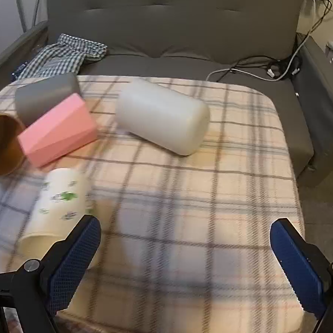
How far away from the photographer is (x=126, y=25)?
83.6 cm

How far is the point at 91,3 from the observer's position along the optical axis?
78.7 centimetres

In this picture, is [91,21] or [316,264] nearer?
[316,264]

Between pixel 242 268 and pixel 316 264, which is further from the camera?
pixel 242 268

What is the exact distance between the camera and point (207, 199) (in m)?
0.245

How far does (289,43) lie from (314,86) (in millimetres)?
268

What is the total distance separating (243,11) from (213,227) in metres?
0.849

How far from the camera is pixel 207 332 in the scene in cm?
15.8

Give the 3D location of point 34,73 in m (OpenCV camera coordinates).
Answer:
(-0.542, -0.364, 0.759)

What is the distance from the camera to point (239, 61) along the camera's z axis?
0.838 metres

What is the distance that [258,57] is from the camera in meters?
0.809

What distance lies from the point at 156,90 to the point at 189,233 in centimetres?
16.4

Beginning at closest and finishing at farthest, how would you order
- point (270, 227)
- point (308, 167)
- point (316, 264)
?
1. point (316, 264)
2. point (270, 227)
3. point (308, 167)

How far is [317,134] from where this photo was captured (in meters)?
0.572

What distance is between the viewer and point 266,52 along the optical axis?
31.11 inches

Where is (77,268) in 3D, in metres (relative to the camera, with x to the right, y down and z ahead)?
(-0.038, 0.043, 0.085)

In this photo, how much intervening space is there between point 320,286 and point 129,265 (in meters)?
0.176

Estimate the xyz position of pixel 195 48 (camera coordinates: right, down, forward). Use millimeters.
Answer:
(112, -484, 850)

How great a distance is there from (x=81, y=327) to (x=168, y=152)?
0.737 ft

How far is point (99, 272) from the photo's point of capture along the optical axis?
0.196m

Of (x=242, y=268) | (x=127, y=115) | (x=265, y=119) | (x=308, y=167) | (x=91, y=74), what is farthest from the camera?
(x=91, y=74)

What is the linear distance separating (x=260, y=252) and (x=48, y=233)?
0.191 metres

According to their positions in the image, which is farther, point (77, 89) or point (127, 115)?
point (77, 89)
